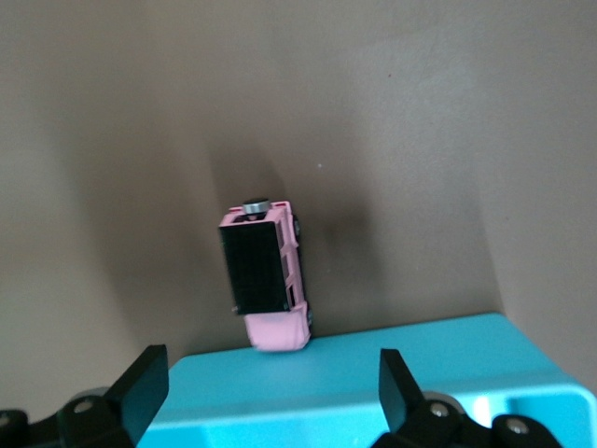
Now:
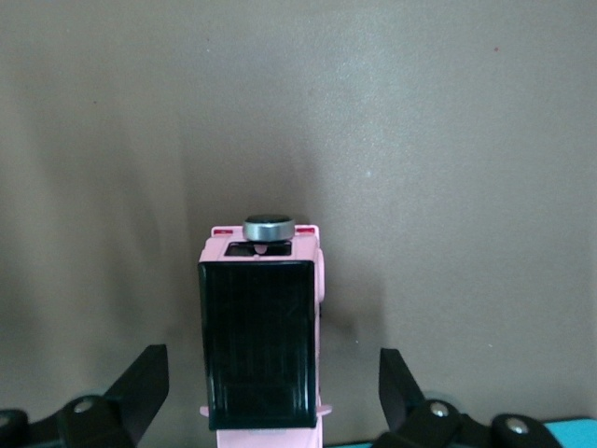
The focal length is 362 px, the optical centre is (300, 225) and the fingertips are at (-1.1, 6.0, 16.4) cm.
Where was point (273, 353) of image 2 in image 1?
[261, 271]
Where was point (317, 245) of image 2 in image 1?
[286, 212]
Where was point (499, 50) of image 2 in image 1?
[392, 76]
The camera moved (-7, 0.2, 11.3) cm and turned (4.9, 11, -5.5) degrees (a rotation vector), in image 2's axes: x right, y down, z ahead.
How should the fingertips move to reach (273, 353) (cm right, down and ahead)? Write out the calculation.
Match in image 1: (261, 271)
Lens distortion: small
Without the rotation = (261, 271) rotated by (-4.9, -11, 5.5) degrees = (181, 298)
Parallax in x = 181 - 273 = -92 px
Pixels from centre = 181 - 300 = -119 px
Depth = (focal length × move right - pixels from centre × move ahead) / parallax = (362 × (-7) - (-119) × 11.3) / (-92) = (-2534 - (-1344.7)) / (-92) = -1189.3 / (-92) = 12.9 cm
Right of the camera = (x - centre x) × depth / focal length = (273 - 300) × 12.9 / 362 = -1.0 cm
Down from the camera = (y - centre y) × depth / focal length = (353 - 225) × 12.9 / 362 = 4.6 cm
From the fingertips = (right, down, depth) - fingertips = (-1.0, 4.6, 12.9) - (-1.1, 6.0, 16.4) = (0.1, -1.4, -3.5) cm
Is that point where the fingertips would close? maybe
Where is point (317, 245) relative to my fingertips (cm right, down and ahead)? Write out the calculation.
Match in image 1: (286, 212)
Lens distortion: small
Without the rotation = (286, 212) rotated by (-4.9, -11, 5.5) degrees = (215, 238)
Parallax in x = 215 - 317 = -102 px
Pixels from centre = 215 - 300 = -85 px
Depth = (focal length × move right - pixels from centre × move ahead) / parallax = (362 × (-7) - (-85) × 11.3) / (-102) = (-2534 - (-960.5)) / (-102) = -1573.5 / (-102) = 15.4 cm
Right of the camera = (x - centre x) × depth / focal length = (317 - 300) × 15.4 / 362 = 0.7 cm
Down from the camera = (y - centre y) × depth / focal length = (245 - 225) × 15.4 / 362 = 0.9 cm
From the fingertips = (right, down, depth) - fingertips = (0.7, 0.9, 15.4) - (-1.1, 6.0, 16.4) = (1.8, -5.1, -1.0) cm
Is that point where the fingertips would close? no
